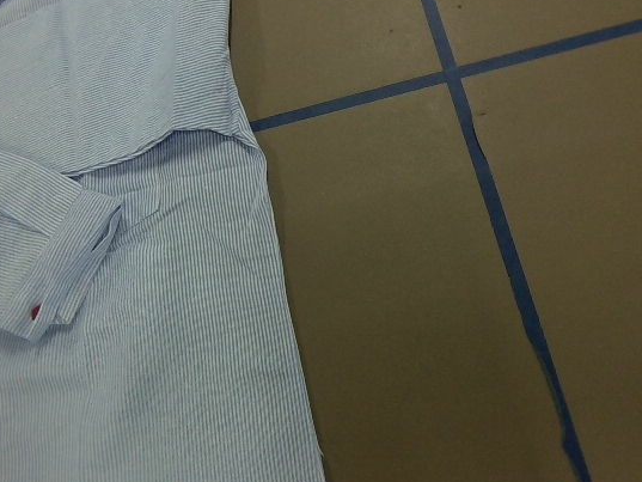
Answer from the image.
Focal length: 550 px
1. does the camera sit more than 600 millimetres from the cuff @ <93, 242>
Nope
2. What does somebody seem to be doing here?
It looks like a striped shirt is being folded or laid out flat.
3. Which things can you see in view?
Striped shirt, blue tape, brown surface
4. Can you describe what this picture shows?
A light blue and white striped garment, which looks like a shirt, lies on the left side of a flat brown surface. One sleeve is folded across it, with a small red spot near the cuff. Strips of dark blue tape cross each other on the brown surface to the right.
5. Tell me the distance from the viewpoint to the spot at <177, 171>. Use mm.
410 millimetres
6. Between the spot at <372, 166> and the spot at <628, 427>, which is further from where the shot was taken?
The spot at <372, 166>
